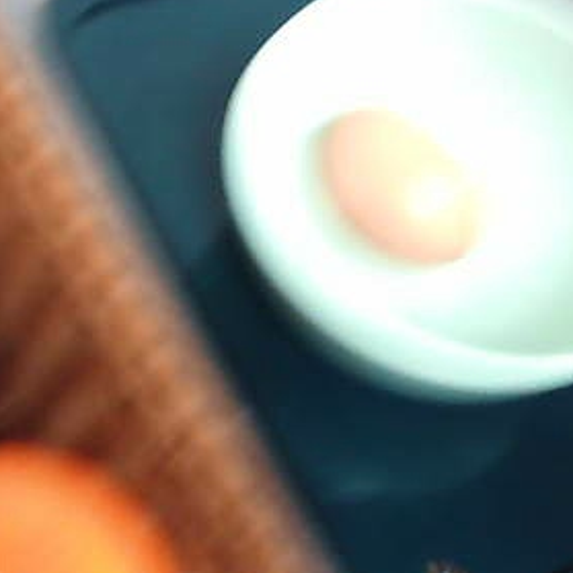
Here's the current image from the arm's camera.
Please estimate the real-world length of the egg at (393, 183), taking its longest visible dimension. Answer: 6.3 centimetres.
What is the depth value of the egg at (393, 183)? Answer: 32.2 centimetres.
